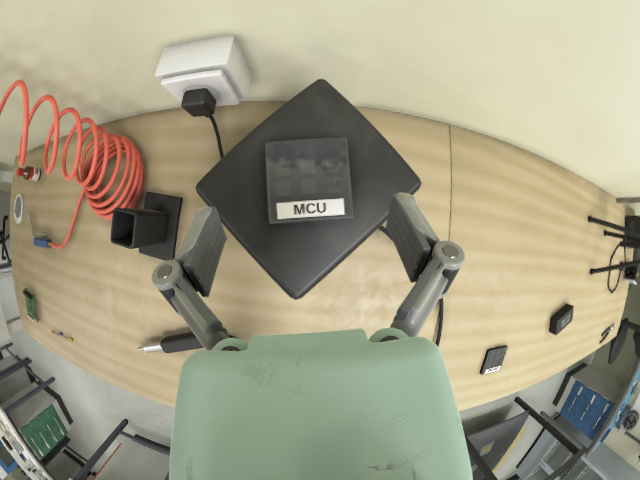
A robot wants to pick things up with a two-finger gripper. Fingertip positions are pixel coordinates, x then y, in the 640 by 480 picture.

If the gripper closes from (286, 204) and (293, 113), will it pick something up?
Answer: No

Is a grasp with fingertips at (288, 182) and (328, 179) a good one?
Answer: No

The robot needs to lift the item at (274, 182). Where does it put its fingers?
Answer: [[257, 184], [359, 178]]

